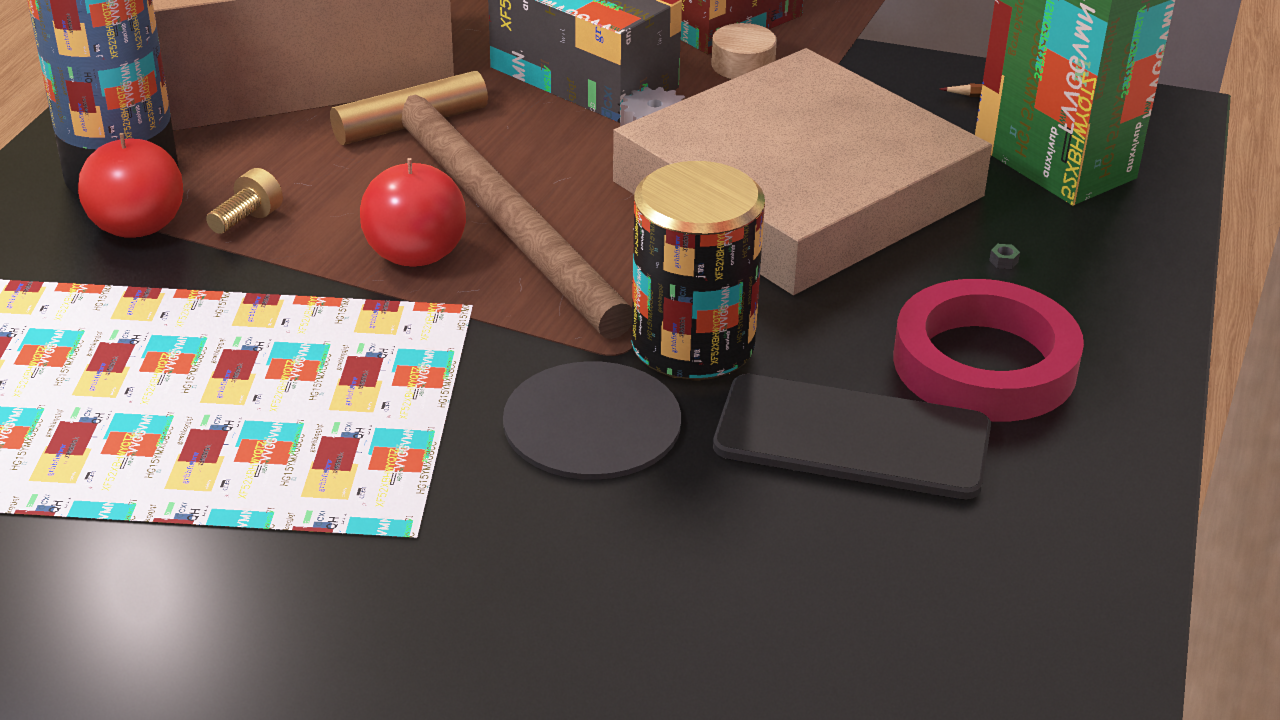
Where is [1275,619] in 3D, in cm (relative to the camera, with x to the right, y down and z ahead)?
(36.7, 15.0, 105.8)

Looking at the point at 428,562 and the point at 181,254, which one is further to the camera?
the point at 181,254

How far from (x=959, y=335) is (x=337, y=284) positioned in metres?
0.387

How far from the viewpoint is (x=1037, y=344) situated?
43.60 inches

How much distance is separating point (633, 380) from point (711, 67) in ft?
1.284

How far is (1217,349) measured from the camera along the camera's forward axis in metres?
2.170

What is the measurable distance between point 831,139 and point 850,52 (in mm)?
211

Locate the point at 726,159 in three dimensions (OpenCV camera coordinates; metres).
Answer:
(0.056, -0.131, 1.194)

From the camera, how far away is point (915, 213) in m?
1.194

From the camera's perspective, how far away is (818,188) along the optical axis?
1168mm

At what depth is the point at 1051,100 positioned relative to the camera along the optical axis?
47.94 inches

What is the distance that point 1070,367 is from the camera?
1.055m

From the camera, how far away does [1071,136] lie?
121.4 centimetres

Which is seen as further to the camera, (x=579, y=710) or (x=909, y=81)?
(x=909, y=81)

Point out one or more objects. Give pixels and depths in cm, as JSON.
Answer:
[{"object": "phone", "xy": [854, 436], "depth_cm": 102.7}, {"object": "box", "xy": [816, 161], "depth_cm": 119.4}]

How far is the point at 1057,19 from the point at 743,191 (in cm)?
28.9

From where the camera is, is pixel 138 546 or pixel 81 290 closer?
pixel 138 546

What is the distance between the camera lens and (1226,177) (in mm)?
2479
